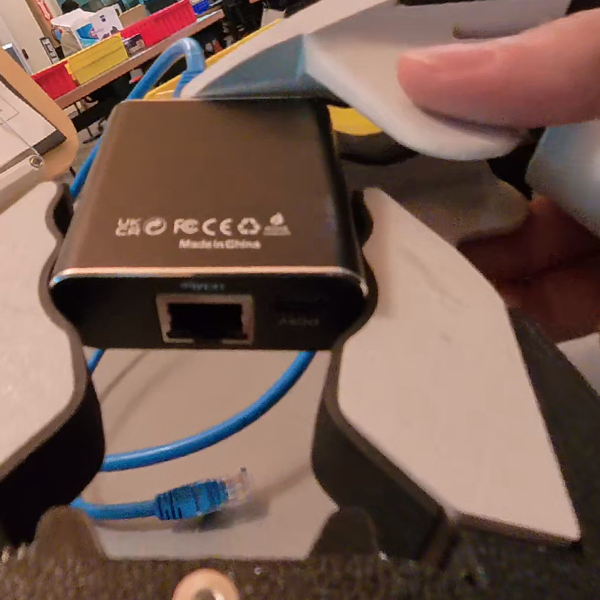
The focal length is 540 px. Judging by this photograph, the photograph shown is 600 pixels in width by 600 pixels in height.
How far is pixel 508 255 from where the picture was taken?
153mm

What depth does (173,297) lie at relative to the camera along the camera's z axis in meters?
0.092

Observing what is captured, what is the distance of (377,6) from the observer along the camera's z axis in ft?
0.383

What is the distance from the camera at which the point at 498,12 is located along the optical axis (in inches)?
4.95

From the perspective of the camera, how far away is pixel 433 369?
0.083 meters

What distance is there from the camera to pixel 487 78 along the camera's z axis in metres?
0.104

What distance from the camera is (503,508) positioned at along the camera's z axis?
0.069m

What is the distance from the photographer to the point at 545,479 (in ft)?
0.238
